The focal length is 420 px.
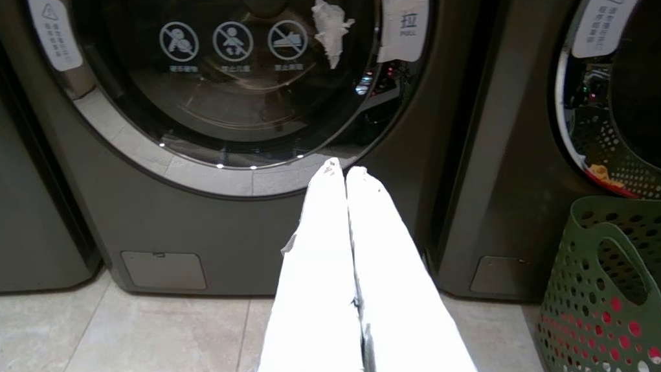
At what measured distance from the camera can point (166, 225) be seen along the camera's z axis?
30.18 inches

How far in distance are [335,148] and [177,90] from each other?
254 mm

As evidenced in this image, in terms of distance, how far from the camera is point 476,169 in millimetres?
732

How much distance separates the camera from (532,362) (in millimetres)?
811

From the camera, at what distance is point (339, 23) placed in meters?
0.577

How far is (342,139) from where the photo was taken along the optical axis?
67.6 centimetres

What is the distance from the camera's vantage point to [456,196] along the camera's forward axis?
0.788 m

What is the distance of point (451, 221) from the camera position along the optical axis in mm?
818

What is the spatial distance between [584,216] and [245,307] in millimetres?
669

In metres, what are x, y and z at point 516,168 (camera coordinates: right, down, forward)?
(0.304, -0.027, 0.710)

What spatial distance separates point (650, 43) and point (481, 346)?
576mm

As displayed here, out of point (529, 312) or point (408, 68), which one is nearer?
point (408, 68)

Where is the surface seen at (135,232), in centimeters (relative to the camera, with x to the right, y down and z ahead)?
(-37.3, 8.9, 77.7)

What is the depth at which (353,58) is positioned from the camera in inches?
23.97

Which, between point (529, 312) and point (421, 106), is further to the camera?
point (529, 312)

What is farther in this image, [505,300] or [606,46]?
[505,300]

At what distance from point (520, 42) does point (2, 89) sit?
774 millimetres

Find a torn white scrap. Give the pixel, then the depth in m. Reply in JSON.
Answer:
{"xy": [331, 29], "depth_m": 0.581}
